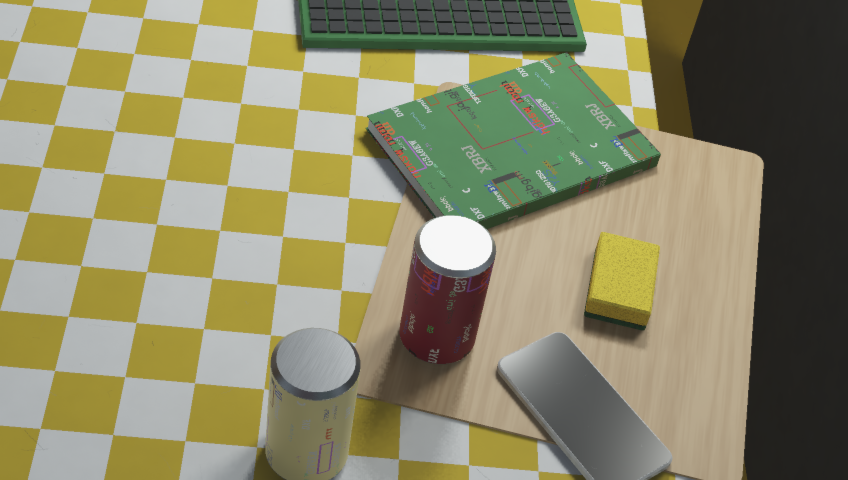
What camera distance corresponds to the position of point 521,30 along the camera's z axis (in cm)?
146.6

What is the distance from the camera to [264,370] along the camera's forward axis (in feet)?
3.782

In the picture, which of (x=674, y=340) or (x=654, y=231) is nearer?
(x=674, y=340)

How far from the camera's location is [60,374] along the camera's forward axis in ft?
3.694

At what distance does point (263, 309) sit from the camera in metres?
1.196

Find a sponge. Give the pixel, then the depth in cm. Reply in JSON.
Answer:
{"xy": [622, 281], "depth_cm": 122.9}

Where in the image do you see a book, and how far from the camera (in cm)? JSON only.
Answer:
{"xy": [512, 142], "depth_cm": 134.4}

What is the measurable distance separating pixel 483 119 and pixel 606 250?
199 millimetres

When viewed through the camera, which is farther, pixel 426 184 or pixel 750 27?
pixel 750 27

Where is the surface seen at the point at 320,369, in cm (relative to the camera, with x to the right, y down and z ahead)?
(-7.5, 9.4, 100.9)

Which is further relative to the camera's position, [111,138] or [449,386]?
[111,138]

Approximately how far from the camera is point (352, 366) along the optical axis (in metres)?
1.015

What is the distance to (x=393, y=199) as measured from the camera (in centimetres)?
130.2

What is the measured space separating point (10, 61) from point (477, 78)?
46.7 centimetres

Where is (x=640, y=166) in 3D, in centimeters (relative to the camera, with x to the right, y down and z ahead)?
(21.1, -7.2, 135.5)

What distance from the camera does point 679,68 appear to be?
2.688 meters

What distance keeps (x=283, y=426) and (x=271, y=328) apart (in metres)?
0.166

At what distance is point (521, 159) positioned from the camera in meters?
1.330

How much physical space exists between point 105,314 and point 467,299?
310 mm
